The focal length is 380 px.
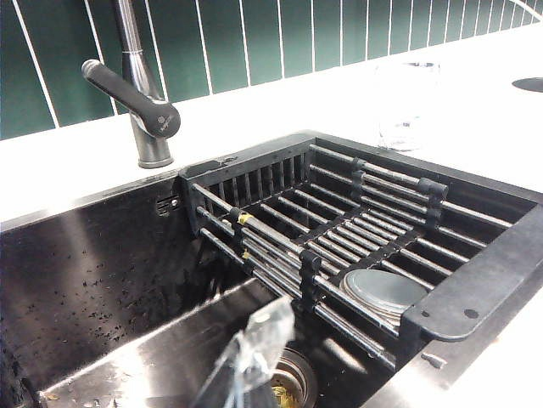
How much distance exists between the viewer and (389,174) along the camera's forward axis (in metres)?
0.47

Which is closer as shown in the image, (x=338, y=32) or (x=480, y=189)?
(x=480, y=189)

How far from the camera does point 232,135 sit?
62.1cm

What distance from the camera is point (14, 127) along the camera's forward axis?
47.6cm

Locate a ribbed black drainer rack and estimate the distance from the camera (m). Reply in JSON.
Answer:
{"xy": [339, 239], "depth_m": 0.455}

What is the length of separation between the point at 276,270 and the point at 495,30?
1149mm

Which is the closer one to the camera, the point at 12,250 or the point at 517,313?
the point at 517,313

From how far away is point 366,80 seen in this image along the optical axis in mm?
839

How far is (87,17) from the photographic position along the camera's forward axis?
0.49 metres

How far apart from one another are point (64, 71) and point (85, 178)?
0.446 feet

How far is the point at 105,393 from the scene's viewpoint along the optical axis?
0.45 meters

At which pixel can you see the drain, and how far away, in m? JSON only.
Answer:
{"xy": [293, 383], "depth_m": 0.408}

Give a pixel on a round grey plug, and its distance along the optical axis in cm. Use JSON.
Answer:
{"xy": [382, 290], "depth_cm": 34.2}

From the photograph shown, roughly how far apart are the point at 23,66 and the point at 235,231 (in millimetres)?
327

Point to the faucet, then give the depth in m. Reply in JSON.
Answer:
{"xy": [140, 94], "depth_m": 0.418}

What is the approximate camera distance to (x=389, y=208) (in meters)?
0.48

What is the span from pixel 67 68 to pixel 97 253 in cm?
24.1

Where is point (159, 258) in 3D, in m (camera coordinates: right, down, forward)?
(-0.152, 0.069, 0.494)

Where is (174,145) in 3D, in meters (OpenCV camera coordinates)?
(-0.161, -0.091, 0.594)

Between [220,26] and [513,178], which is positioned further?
[220,26]

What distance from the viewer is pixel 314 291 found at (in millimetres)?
327
